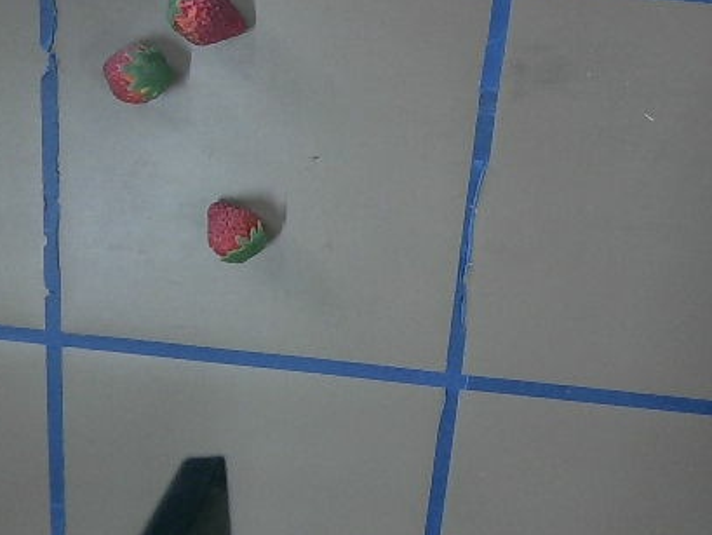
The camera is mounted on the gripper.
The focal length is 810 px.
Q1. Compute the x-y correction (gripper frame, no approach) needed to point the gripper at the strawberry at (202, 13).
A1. Left by 4.7 in; up by 4.6 in.

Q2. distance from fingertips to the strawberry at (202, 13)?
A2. Approx. 12.1 in.

